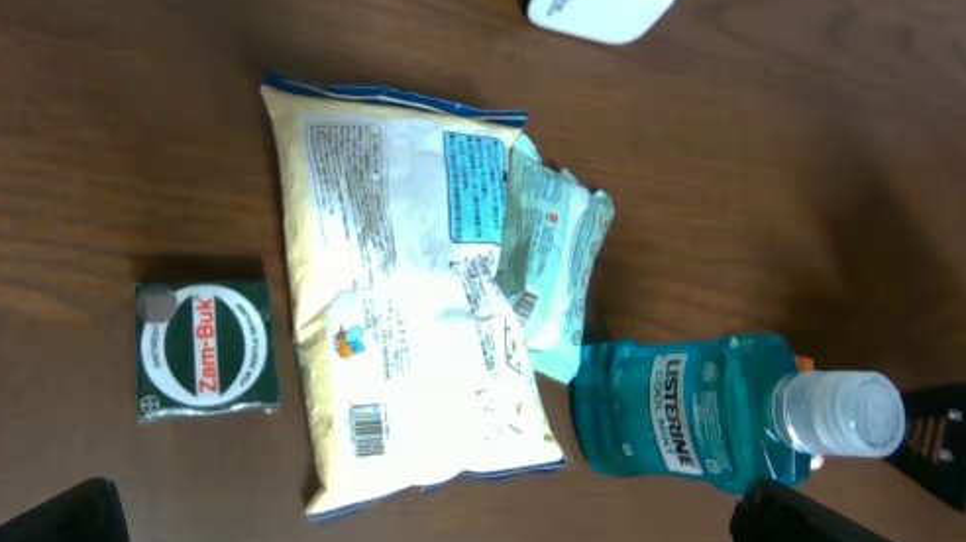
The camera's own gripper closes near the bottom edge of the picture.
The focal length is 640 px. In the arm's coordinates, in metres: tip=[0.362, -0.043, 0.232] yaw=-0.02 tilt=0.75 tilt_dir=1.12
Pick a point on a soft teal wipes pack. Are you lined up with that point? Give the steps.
Soft teal wipes pack: pixel (560, 215)
Spot straight below the gripper: (244, 451)
Offset right in the picture ≈ 0.160 m
Offset up in the picture ≈ 0.130 m
Picture right, in the arm's axes = (cos(yaw), sin(yaw)) = (cos(-0.02), sin(-0.02)) = (1.000, -0.020)
Picture up, in the arm's axes = (-sin(yaw), cos(yaw)) = (0.020, 1.000)
Move = offset right × picture right + offset up × picture up = 0.160 × (1.000, -0.020) + 0.130 × (0.020, 1.000) = (0.163, 0.127) m
Goal = tip + move = (0.362, -0.043) + (0.163, 0.127) = (0.525, 0.084) m
Length of the move = √(0.163² + 0.127²) = 0.207 m
Lined up (within 0.02 m)? 0.207 ≥ 0.02, so no
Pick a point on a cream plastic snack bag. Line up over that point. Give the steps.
Cream plastic snack bag: pixel (411, 350)
Spot straight below the gripper: (244, 451)
Offset right in the picture ≈ 0.070 m
Offset up in the picture ≈ 0.048 m
Picture right, in the arm's axes = (cos(yaw), sin(yaw)) = (cos(-0.02), sin(-0.02)) = (1.000, -0.020)
Picture up, in the arm's axes = (-sin(yaw), cos(yaw)) = (0.020, 1.000)
Move = offset right × picture right + offset up × picture up = 0.070 × (1.000, -0.020) + 0.048 × (0.020, 1.000) = (0.071, 0.047) m
Goal = tip + move = (0.362, -0.043) + (0.071, 0.047) = (0.433, 0.004) m
Length of the move = √(0.071² + 0.047²) = 0.085 m
Lined up to begin with (within 0.02 m)? 0.085 ≥ 0.02, so no
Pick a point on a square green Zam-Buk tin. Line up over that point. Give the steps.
Square green Zam-Buk tin: pixel (203, 321)
Spot straight below the gripper: (244, 451)
Offset right in the picture ≈ -0.025 m
Offset up in the picture ≈ 0.060 m
Picture right, in the arm's axes = (cos(yaw), sin(yaw)) = (cos(-0.02), sin(-0.02)) = (1.000, -0.020)
Picture up, in the arm's axes = (-sin(yaw), cos(yaw)) = (0.020, 1.000)
Move = offset right × picture right + offset up × picture up = -0.025 × (1.000, -0.020) + 0.060 × (0.020, 1.000) = (-0.024, 0.060) m
Goal = tip + move = (0.362, -0.043) + (-0.024, 0.060) = (0.338, 0.017) m
Length of the move = √((-0.024)² + 0.060²) = 0.065 m
Lined up to begin with (within 0.02 m)? 0.065 ≥ 0.02, so no
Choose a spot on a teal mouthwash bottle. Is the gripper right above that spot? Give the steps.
Teal mouthwash bottle: pixel (707, 411)
Spot straight below the gripper: (244, 451)
Offset right in the picture ≈ 0.190 m
Offset up in the picture ≈ 0.020 m
Picture right, in the arm's axes = (cos(yaw), sin(yaw)) = (cos(-0.02), sin(-0.02)) = (1.000, -0.020)
Picture up, in the arm's axes = (-sin(yaw), cos(yaw)) = (0.020, 1.000)
Move = offset right × picture right + offset up × picture up = 0.190 × (1.000, -0.020) + 0.020 × (0.020, 1.000) = (0.190, 0.016) m
Goal = tip + move = (0.362, -0.043) + (0.190, 0.016) = (0.552, -0.027) m
Length of the move = √(0.190² + 0.016²) = 0.191 m
Lined up (within 0.02 m)? 0.191 ≥ 0.02, so no
